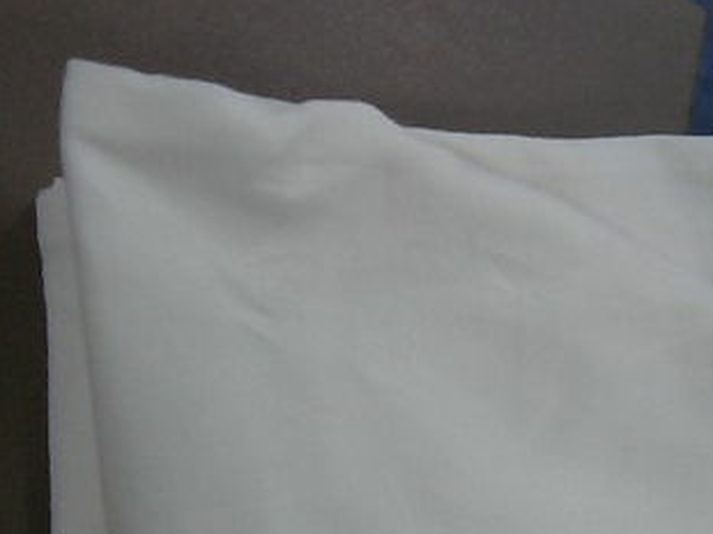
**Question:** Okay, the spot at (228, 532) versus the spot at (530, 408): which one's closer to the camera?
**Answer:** The spot at (228, 532) is the nearer one.

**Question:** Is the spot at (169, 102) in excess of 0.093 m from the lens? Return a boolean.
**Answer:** true

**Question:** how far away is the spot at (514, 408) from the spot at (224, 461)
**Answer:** Around 0.062 m.

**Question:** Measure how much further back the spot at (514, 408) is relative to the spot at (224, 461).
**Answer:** 0.031 m behind.

